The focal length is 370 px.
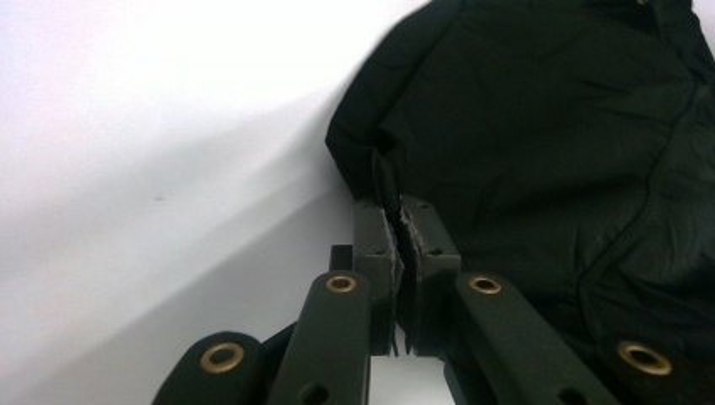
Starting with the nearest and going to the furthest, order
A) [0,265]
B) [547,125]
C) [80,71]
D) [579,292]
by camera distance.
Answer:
[0,265], [80,71], [579,292], [547,125]

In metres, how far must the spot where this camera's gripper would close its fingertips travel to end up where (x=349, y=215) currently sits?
0.024

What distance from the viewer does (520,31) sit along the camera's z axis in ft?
0.704

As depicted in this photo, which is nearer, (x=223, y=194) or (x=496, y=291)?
(x=496, y=291)

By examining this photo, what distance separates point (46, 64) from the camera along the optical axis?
0.410 ft

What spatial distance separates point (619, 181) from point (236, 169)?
0.646 ft

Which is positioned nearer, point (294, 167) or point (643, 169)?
point (294, 167)

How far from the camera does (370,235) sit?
0.290 feet

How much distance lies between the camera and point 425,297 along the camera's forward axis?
78 millimetres

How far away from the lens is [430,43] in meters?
0.188

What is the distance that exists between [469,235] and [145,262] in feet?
0.408

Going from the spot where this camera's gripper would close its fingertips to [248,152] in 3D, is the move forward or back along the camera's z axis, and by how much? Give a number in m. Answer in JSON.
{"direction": "forward", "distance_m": 0.023}

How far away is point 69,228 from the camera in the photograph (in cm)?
10.6

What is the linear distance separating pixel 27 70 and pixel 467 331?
158mm

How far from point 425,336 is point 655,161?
20.9 cm

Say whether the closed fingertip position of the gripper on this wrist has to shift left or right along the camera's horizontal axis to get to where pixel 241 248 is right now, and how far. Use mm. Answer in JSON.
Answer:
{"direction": "left", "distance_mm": 48}

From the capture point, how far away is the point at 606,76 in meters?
0.222

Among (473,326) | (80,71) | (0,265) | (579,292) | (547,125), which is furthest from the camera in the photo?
(547,125)

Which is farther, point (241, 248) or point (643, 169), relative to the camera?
point (643, 169)

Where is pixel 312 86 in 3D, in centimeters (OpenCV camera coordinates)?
(-2.0, -5.0, 15.9)

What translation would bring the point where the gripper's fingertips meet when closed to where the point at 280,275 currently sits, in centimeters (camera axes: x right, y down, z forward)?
(-3.5, 1.7, 0.8)

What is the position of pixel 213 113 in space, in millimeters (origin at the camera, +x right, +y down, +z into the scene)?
(-55, -34, 138)

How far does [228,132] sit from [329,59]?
0.062m

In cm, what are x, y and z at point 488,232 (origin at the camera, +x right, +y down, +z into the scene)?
(5.9, 1.3, 16.4)

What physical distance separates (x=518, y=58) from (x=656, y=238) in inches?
4.77

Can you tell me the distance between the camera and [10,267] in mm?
98

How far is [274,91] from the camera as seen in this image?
151 millimetres
